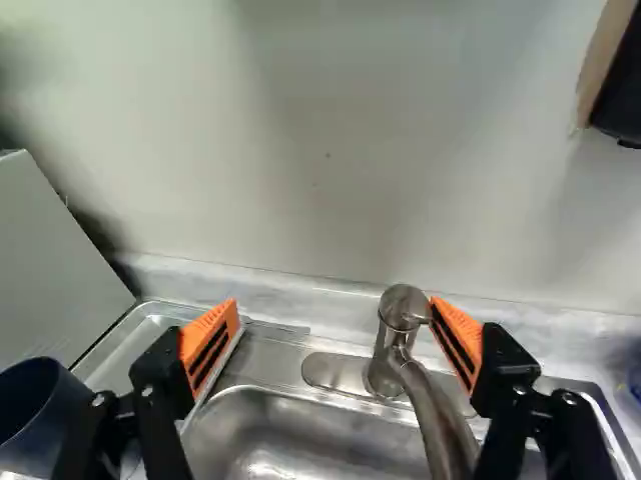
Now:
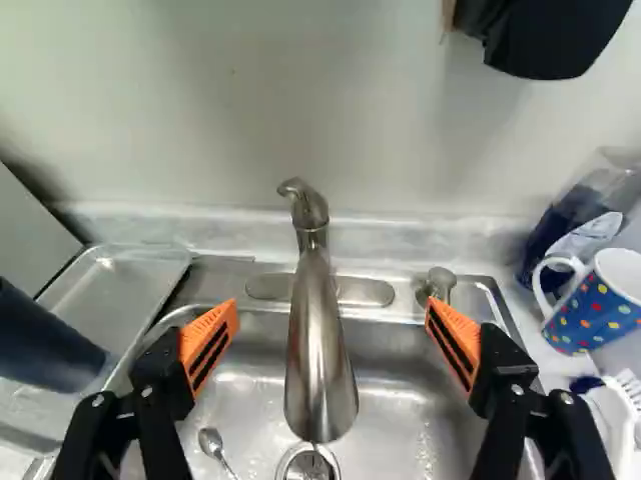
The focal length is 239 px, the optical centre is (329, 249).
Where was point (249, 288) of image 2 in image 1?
[305, 370]
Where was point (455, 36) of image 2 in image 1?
[590, 132]
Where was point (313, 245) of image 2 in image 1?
[401, 346]
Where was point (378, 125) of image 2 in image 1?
[478, 211]
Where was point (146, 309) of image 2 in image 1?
hidden
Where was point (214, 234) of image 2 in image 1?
[271, 301]
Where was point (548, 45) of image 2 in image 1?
out of view
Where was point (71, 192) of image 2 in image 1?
[135, 245]
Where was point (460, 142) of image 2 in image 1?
[574, 234]
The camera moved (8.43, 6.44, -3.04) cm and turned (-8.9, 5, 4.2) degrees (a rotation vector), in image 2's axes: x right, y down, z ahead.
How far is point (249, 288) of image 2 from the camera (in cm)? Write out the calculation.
Same point in image 1: (305, 370)
Lens distortion: small
With the camera's turn undone = (305, 370) rotated by (8.9, -5, -4.2) degrees = (293, 330)
Shift in x = 293 - 249 = 44 px
Pixels from centre = 293 - 329 = -36 px
Depth = (focal length * move right - pixels from centre * move ahead) / shift = (239 * 8.43 - (-36) * (-3.04)) / 44 = (2014.77 - 109.44) / 44 = 1905.33 / 44 = 43.3 cm
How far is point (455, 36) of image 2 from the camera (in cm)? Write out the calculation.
Same point in image 1: (590, 132)
Lens distortion: too large to triangulate
Depth by eye: about 24.7 cm
